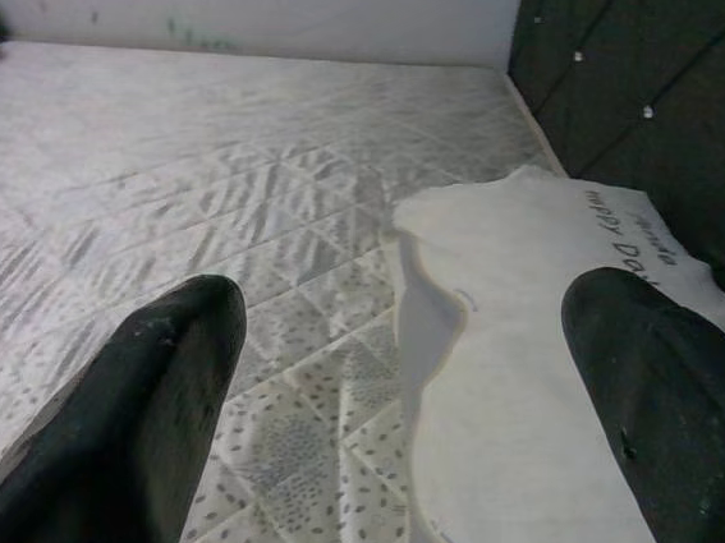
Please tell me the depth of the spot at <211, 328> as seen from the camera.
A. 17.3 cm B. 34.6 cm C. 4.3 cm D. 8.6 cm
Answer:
D. 8.6 cm
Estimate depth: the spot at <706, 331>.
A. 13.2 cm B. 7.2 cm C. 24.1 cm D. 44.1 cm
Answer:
B. 7.2 cm
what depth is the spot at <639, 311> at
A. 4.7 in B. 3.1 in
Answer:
B. 3.1 in
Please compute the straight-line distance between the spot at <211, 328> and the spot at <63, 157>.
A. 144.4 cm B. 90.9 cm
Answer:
B. 90.9 cm
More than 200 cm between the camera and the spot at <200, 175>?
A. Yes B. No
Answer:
B. No
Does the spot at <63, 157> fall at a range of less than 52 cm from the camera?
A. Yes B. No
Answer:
B. No
